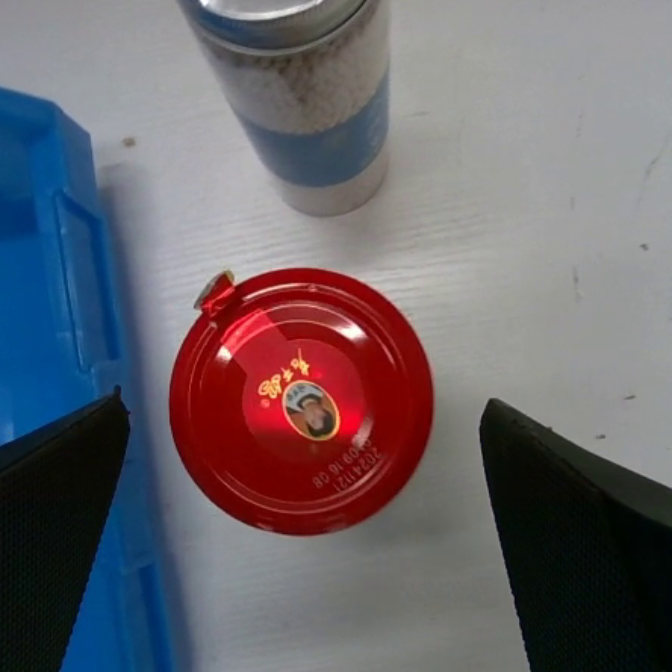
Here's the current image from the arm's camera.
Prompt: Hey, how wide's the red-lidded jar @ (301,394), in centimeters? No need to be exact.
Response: 7 cm

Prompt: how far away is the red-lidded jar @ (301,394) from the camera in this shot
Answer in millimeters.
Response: 144 mm

